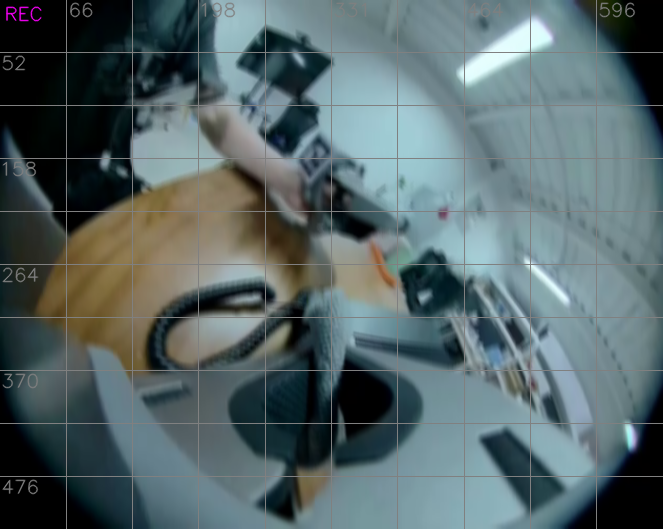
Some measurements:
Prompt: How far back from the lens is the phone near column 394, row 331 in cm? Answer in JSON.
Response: {"estimate_cm": 15.2}

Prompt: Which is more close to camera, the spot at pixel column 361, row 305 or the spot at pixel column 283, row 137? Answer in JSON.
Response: {"estimate": "spot at pixel column 361, row 305"}

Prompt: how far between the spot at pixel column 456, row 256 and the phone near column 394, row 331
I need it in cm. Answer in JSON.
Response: {"estimate_cm": 366.1}

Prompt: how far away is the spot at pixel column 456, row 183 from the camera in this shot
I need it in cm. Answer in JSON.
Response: {"estimate_cm": 219.2}

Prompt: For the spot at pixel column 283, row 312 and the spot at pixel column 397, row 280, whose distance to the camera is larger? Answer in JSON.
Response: {"estimate": "spot at pixel column 397, row 280"}

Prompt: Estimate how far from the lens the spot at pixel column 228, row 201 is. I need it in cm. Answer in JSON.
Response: {"estimate_cm": 18.6}

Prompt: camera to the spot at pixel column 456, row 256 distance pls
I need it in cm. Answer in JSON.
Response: {"estimate_cm": 278.6}

